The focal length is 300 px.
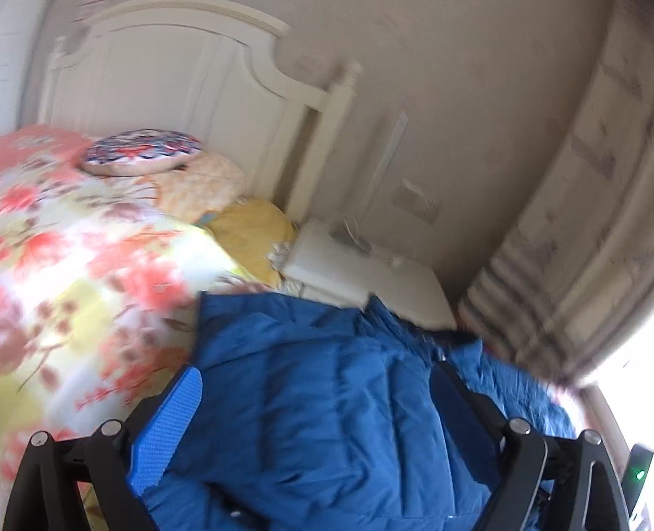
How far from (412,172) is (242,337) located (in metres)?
0.858

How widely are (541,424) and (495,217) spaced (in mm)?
852

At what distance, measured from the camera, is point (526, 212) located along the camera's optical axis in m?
0.749

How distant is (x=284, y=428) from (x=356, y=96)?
0.910 metres

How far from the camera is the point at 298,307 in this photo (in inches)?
11.20

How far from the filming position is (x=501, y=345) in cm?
73.4

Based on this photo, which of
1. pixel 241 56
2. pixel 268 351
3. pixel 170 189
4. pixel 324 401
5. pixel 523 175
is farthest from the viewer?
pixel 523 175

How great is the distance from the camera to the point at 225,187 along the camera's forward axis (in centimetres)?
75.4

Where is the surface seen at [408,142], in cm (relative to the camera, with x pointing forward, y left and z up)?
(86.0, -26.2, 39.6)

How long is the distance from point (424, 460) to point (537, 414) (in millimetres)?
246

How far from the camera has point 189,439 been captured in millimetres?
131

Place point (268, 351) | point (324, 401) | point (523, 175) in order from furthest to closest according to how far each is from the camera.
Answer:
1. point (523, 175)
2. point (268, 351)
3. point (324, 401)

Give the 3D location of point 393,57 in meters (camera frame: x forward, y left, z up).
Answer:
(0.736, -0.213, 0.653)

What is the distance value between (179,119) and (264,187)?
1.292 feet

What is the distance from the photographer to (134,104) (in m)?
0.787

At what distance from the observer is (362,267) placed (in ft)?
2.623

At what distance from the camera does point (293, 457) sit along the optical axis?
129mm

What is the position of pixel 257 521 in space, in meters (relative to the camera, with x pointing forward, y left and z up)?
(0.112, 0.037, -0.139)

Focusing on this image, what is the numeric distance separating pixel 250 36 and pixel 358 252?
0.777 metres

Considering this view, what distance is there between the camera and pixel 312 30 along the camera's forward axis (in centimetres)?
70.8

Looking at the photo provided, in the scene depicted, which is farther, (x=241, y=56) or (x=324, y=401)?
(x=241, y=56)

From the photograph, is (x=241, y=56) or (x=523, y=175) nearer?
(x=241, y=56)
